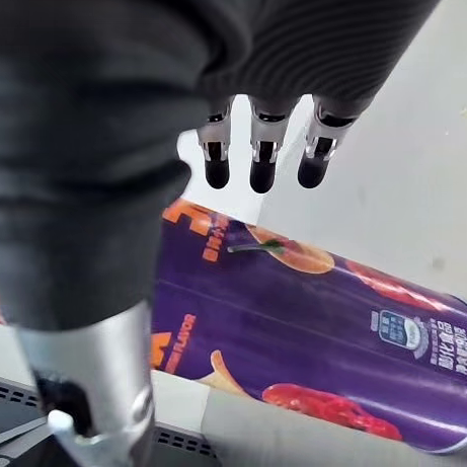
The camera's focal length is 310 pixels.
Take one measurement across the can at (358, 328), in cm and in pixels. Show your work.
True size ≈ 5.9 cm
Edge pixels: (328, 420), (377, 271)
Apparent size = sqrt((377 - 328)^2 + (420 - 271)^2) = 157 px
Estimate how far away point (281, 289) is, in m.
0.102
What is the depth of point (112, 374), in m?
0.066
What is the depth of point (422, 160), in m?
0.221
